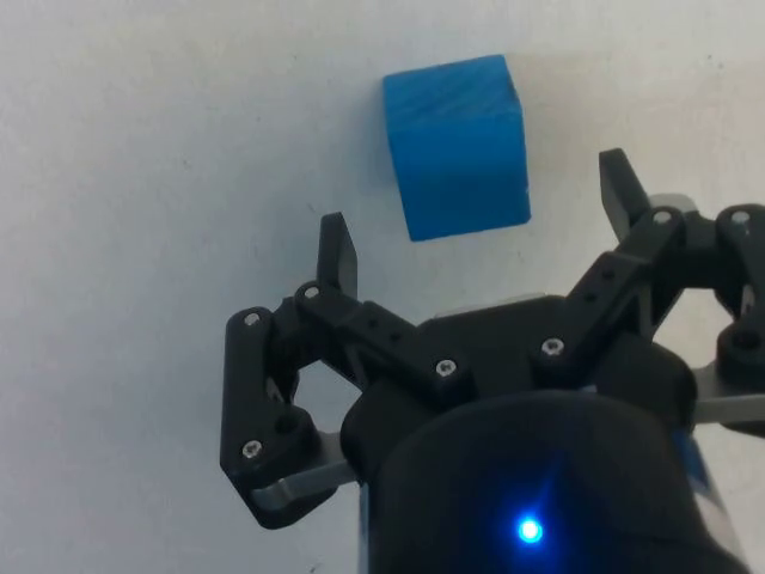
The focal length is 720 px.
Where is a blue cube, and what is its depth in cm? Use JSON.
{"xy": [452, 114], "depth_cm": 26.1}
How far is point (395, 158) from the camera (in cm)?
26.4
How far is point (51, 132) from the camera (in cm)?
31.3
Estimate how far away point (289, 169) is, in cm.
32.4
